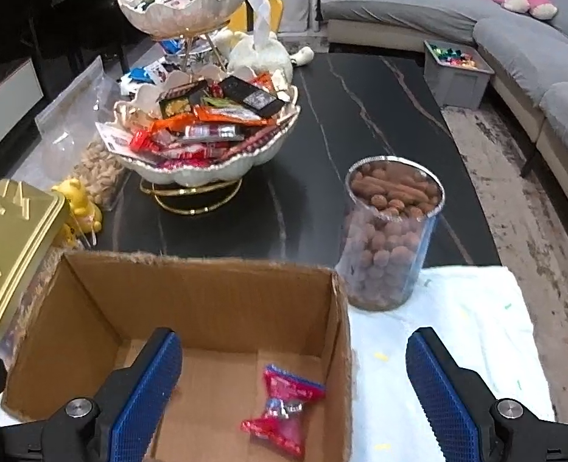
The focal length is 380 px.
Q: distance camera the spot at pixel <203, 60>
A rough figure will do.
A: 79 centimeters
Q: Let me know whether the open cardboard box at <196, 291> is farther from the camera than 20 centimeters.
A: yes
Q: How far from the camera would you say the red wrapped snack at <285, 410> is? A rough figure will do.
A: 30 centimeters
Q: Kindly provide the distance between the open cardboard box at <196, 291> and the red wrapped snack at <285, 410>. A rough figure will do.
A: 13 centimeters
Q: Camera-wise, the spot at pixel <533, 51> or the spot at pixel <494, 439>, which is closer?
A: the spot at pixel <494, 439>
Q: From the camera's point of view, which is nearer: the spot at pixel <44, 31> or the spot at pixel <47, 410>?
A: the spot at pixel <47, 410>
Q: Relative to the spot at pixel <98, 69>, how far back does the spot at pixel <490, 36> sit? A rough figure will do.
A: 73 centimeters
